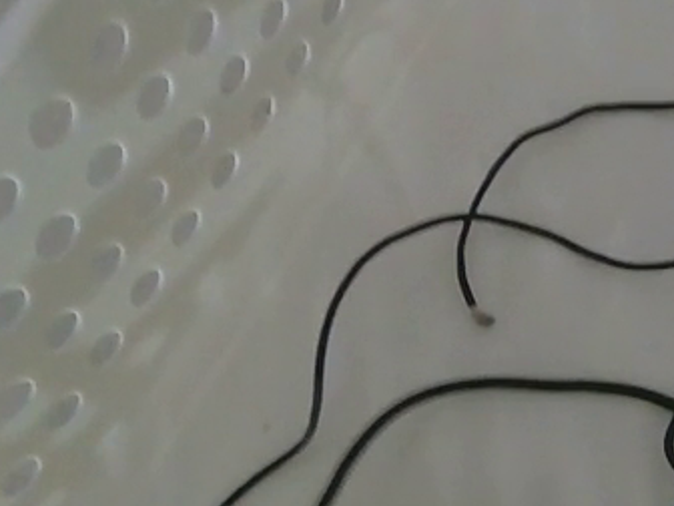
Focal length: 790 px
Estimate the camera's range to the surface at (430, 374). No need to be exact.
Around 17 cm.
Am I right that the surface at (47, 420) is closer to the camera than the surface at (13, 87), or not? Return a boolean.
False
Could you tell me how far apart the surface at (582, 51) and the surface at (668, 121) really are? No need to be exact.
Around 3 cm.
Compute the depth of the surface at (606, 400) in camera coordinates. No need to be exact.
Around 16 cm.
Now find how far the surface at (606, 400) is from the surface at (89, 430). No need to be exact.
Around 11 cm.
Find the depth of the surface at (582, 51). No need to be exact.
Around 18 cm.
